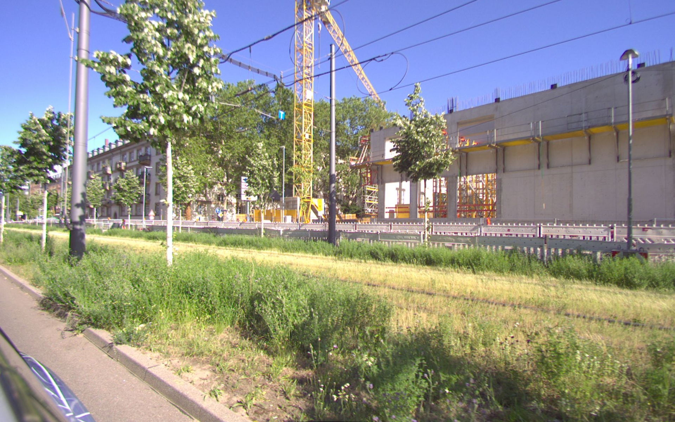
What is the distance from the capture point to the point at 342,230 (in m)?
17.2

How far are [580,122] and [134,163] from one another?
64575mm

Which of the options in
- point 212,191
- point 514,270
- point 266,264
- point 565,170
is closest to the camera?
point 514,270

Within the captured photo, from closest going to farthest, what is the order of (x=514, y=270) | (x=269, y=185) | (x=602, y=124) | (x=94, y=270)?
1. (x=94, y=270)
2. (x=514, y=270)
3. (x=269, y=185)
4. (x=602, y=124)

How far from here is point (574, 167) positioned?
79.9 feet

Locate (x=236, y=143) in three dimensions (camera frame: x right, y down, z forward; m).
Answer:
(-13.88, -9.37, 50.81)

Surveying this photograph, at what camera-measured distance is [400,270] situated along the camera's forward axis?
10.7 m

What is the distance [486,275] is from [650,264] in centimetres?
380

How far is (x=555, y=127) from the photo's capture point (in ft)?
82.8

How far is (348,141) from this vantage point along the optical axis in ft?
188

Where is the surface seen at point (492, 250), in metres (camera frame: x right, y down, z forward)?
(5.72, 1.42, 12.52)

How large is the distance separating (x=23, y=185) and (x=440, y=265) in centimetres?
2273

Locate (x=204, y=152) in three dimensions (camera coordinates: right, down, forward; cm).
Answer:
(-1899, -822, 5205)

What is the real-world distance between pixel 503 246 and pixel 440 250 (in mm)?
2523

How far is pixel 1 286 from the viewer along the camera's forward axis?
7931mm

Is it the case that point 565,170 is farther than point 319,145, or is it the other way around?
point 319,145

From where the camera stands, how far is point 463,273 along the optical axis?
33.7 feet

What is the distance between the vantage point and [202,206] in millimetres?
58211

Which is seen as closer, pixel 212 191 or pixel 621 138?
pixel 621 138

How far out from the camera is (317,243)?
53.3 ft

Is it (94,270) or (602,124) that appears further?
(602,124)

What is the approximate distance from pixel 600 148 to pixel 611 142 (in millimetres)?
653

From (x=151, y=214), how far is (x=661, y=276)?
53.0 metres
